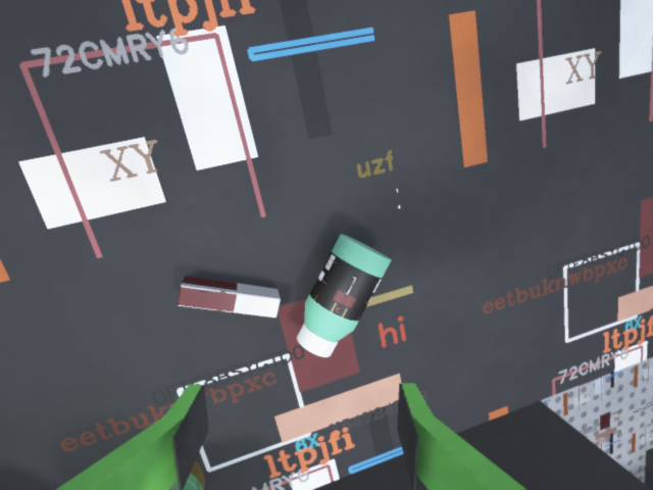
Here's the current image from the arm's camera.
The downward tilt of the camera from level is 71 degrees.
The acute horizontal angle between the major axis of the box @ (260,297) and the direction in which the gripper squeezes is 14 degrees.
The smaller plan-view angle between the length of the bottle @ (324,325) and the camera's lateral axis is 62 degrees.
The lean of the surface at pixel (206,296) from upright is 90 degrees.
